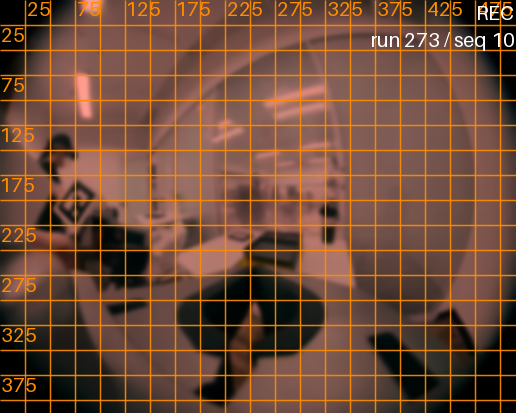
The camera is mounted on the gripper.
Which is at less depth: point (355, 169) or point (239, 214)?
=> point (355, 169)
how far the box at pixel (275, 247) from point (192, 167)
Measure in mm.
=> 1361
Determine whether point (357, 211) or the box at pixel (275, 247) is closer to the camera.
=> box at pixel (275, 247)
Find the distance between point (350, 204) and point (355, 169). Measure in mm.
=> 210
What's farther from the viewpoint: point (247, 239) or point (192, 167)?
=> point (192, 167)
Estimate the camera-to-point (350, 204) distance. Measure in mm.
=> 605
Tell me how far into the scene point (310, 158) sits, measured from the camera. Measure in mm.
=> 708
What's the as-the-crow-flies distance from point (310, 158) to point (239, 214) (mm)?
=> 699
